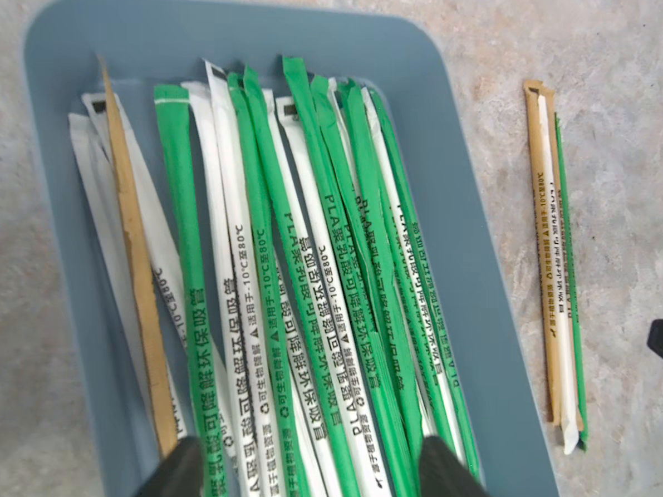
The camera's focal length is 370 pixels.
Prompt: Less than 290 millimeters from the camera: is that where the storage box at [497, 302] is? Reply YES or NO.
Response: YES.

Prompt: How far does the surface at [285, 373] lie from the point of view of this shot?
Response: Approx. 15.5 centimeters.

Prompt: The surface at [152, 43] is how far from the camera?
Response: Approx. 14.7 centimeters.

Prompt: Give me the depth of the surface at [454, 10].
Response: Approx. 27.1 centimeters.

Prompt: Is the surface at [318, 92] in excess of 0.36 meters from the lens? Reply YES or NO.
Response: NO.

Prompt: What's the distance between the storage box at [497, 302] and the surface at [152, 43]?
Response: Approx. 19.1 centimeters.

